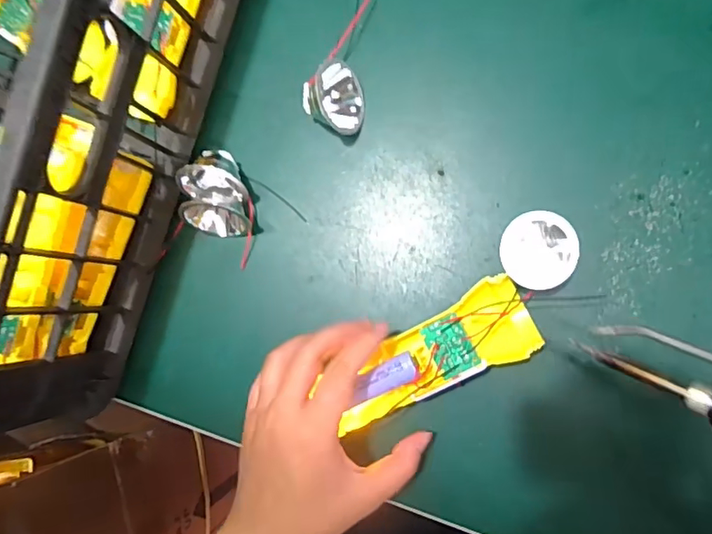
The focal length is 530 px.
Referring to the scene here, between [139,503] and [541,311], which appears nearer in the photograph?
[541,311]

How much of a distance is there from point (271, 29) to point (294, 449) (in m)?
0.283

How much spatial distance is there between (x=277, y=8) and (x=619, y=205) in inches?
10.51

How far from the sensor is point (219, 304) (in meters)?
0.380

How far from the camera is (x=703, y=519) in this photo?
0.968ft

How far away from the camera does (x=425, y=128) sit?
35.8 centimetres

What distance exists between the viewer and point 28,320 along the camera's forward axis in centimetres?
32.3

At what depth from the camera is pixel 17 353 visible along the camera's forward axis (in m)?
0.322

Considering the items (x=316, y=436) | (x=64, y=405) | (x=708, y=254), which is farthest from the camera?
(x=64, y=405)

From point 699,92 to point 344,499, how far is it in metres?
0.329

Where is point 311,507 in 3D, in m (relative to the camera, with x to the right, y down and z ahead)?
(-0.025, 0.135, 0.287)

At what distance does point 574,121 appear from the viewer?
0.335 m

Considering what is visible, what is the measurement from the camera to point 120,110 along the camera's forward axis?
317 millimetres

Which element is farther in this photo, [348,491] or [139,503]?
[139,503]

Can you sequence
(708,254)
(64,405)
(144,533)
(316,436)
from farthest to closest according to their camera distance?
1. (144,533)
2. (64,405)
3. (708,254)
4. (316,436)

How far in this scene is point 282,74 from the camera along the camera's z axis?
0.384m

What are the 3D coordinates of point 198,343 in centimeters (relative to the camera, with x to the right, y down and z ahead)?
(-11.1, 5.5, 38.1)

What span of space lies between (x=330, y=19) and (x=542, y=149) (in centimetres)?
17.2

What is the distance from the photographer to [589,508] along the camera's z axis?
31.4cm

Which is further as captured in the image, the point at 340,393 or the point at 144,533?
the point at 144,533

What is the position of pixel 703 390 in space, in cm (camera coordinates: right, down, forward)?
(14.7, 5.2, 20.9)

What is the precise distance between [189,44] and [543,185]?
253mm

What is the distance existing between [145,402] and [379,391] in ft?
0.578
